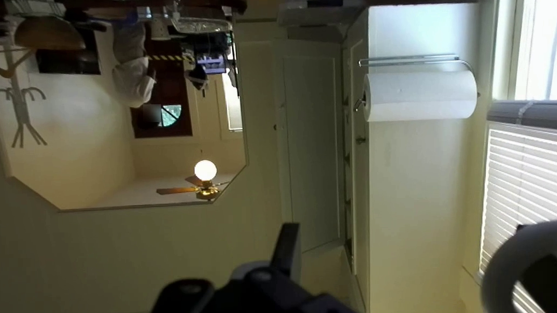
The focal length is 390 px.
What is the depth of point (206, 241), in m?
2.270
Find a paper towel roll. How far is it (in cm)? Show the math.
Pixel: (407, 95)
Edge pixels: (365, 97), (476, 94)
Apparent size = √((476 - 365)² + (97 - 94)²) = 111 px
True size ≈ 30.5 cm
Distance = focal length · true size / apparent size = 390 · 30.5 / 111 = 107.2 cm
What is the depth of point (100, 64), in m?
4.490
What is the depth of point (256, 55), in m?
1.998
